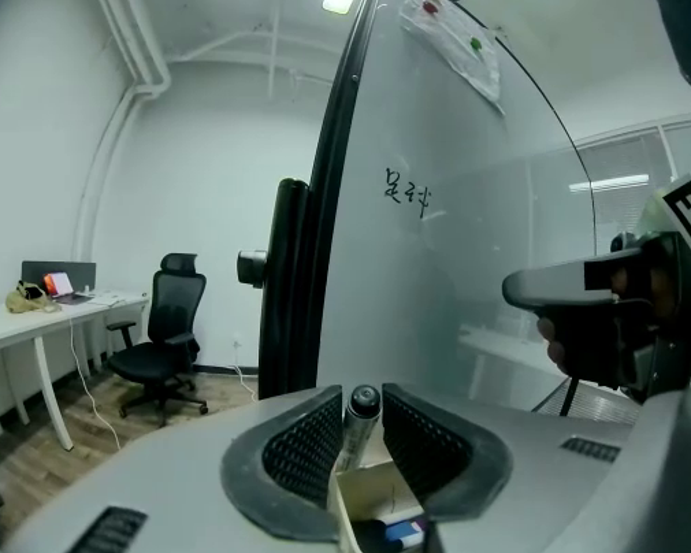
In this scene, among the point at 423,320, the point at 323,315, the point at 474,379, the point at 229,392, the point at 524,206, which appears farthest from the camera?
the point at 229,392

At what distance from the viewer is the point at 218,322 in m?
1.73

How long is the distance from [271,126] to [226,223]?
3.618 feet

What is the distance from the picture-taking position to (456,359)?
18.9 cm

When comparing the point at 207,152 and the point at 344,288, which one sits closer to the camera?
the point at 344,288

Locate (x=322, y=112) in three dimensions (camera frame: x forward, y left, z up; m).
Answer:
(2.001, 0.302, 1.843)

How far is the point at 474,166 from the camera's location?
190mm

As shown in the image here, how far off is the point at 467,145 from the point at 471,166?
25mm

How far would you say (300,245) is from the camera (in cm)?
12.4

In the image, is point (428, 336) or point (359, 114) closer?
point (359, 114)

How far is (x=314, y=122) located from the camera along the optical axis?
6.489 ft

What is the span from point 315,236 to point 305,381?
0.324ft

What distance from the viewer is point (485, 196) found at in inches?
7.77

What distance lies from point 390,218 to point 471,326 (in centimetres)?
14.8

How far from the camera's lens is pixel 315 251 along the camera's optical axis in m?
0.13

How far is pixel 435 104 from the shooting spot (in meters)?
0.17

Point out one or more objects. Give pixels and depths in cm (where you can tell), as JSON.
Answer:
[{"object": "whiteboard marker", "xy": [359, 427], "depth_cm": 9.5}, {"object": "marker holder", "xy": [382, 501]}]

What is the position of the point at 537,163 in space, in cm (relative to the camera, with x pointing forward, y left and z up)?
(26.0, -34.6, 21.6)
